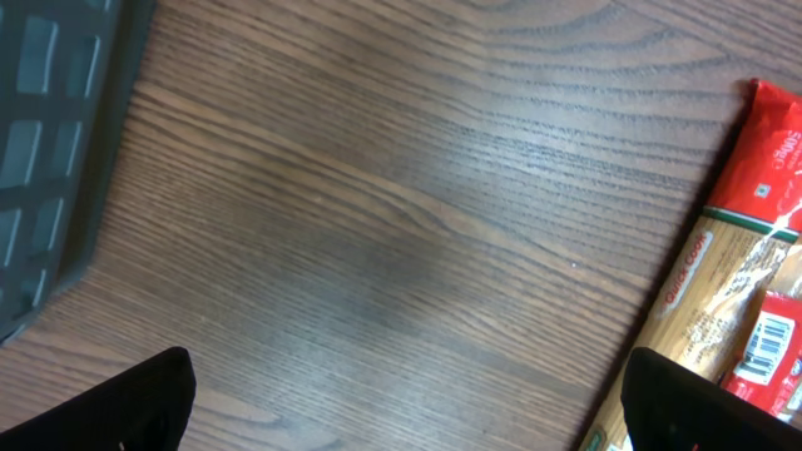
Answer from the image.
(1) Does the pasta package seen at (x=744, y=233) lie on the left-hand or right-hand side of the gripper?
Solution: right
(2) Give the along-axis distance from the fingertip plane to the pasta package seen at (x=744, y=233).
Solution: 0.102m
